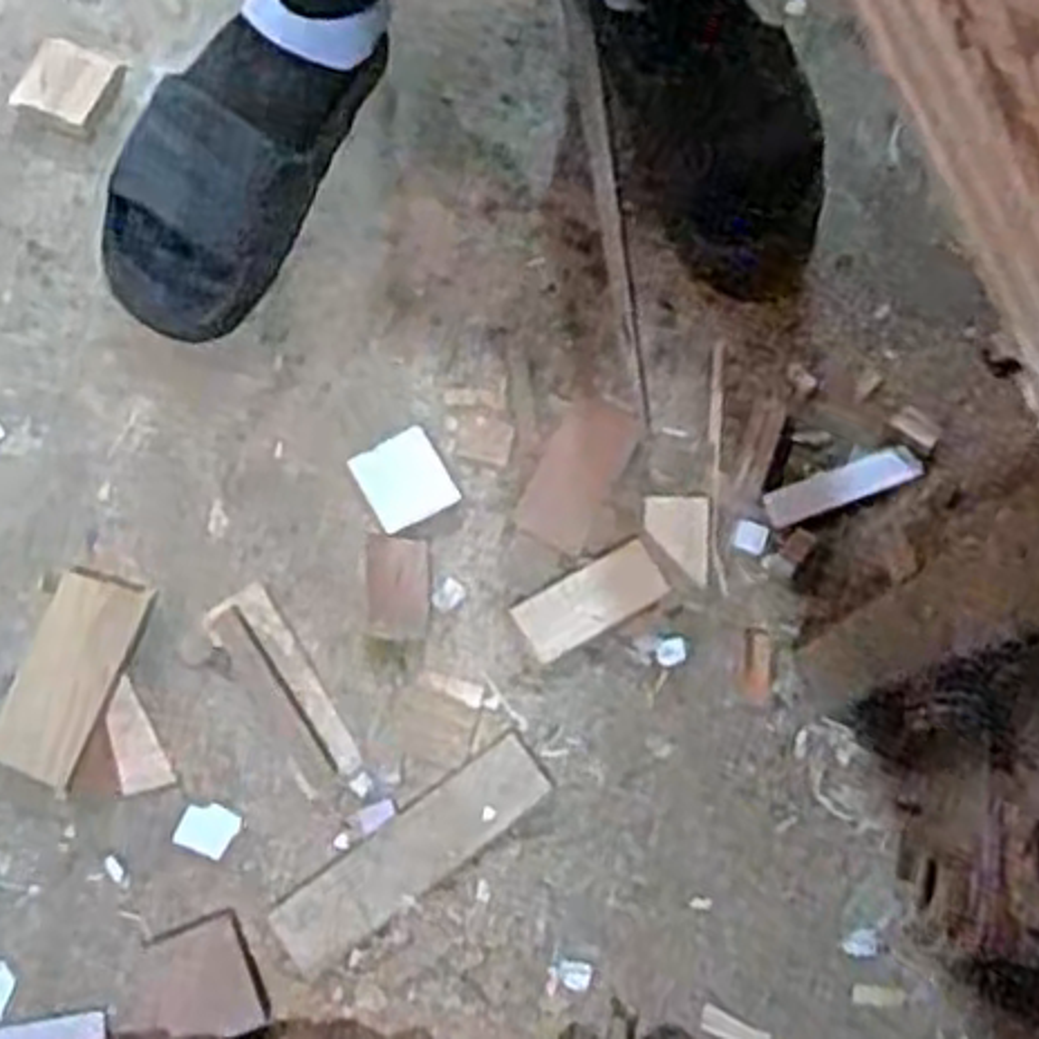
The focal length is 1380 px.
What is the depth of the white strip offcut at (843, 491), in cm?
86.3
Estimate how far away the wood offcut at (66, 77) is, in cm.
90.4
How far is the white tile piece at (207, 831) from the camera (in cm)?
81.4
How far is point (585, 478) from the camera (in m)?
0.861
